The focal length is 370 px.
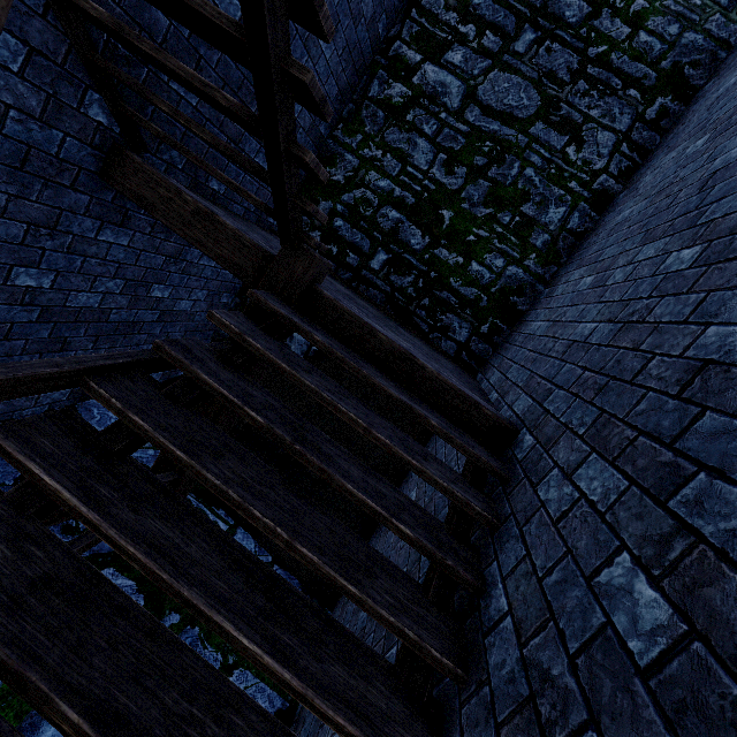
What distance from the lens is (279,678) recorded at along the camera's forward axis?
4.32ft

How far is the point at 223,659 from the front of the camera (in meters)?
3.16

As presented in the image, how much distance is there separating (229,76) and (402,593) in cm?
457

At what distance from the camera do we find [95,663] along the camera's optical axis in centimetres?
117

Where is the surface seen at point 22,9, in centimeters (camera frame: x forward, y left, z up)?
(215, 202, 209)

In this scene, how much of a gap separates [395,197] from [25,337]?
483 cm

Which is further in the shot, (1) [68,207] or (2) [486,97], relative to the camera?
(2) [486,97]

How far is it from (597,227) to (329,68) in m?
4.06

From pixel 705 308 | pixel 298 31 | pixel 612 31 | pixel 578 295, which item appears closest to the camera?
pixel 705 308

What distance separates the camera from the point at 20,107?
2.41 m

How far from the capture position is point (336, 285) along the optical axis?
4797mm

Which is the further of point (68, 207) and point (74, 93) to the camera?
point (68, 207)

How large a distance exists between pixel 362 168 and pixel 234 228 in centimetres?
350

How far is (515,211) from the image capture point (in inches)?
211

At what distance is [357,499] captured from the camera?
190 cm

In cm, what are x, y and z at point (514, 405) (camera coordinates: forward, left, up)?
(326, -129, -33)

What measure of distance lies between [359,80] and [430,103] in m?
1.10

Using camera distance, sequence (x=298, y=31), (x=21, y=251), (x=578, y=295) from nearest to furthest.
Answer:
(x=21, y=251) → (x=578, y=295) → (x=298, y=31)

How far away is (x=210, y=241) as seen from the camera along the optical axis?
298cm

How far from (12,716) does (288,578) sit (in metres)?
2.39

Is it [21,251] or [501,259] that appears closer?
[21,251]

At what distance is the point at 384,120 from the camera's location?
5527 millimetres

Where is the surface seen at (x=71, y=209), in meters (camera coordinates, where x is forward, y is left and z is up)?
(3.09, 2.48, 1.34)
